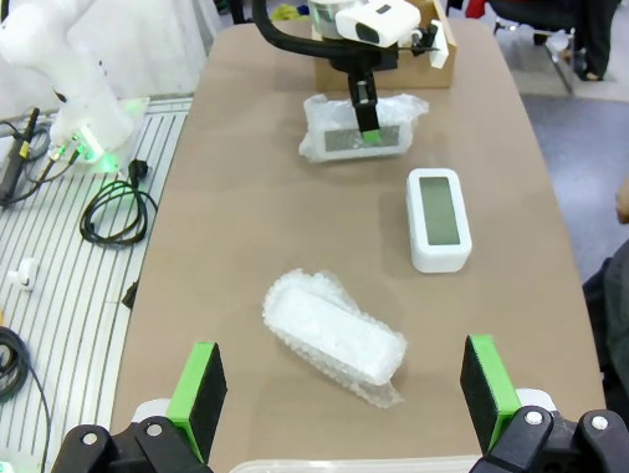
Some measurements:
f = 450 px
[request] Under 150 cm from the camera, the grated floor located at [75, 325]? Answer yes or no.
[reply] Yes
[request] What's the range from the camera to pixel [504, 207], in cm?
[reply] The depth is 60.9 cm.
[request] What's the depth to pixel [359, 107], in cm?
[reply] Maybe 54.6 cm.
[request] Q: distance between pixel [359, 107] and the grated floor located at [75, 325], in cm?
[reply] Roughly 59.7 cm in a straight line.
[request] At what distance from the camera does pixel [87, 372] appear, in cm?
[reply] The depth is 66.3 cm.
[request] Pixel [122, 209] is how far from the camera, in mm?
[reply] That's 841 mm.
